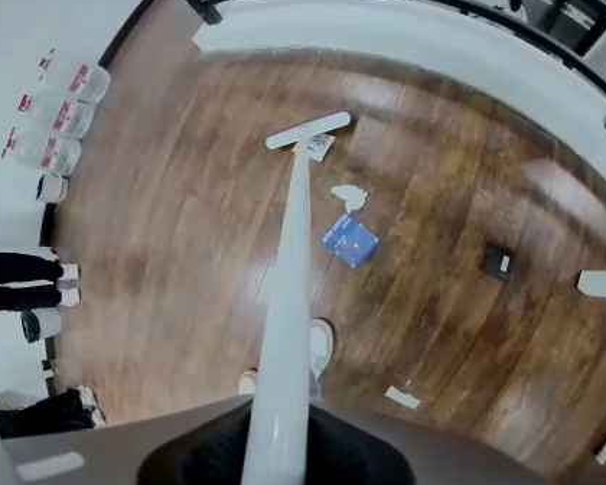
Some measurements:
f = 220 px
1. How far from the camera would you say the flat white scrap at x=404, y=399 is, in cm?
47.8 centimetres
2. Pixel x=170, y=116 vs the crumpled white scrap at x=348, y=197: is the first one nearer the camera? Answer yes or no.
No
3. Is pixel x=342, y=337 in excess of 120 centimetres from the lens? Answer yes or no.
No
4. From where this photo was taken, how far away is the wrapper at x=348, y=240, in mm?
571 millimetres
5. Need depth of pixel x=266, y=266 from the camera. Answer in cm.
62.4 centimetres
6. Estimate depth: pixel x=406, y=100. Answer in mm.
577 millimetres
